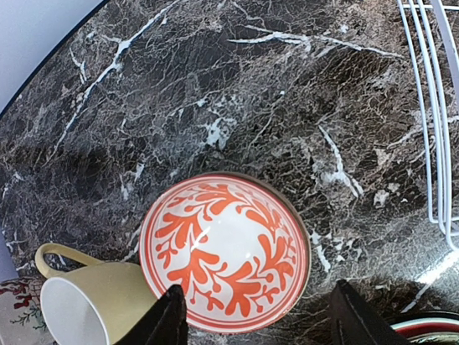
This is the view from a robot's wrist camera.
Q: In the photo, does the yellow mug seen at [92, 304] lie right or left of the small bowl seen at [224, 253]?
A: left
Q: Should the gripper move down or up in the image to stay away from the yellow mug seen at [92, 304]?
A: up
Q: If the gripper travels 8 cm the way it's pointing, do its fingertips stop short of the point level with the yellow mug seen at [92, 304]? Reply YES or NO.
A: NO.
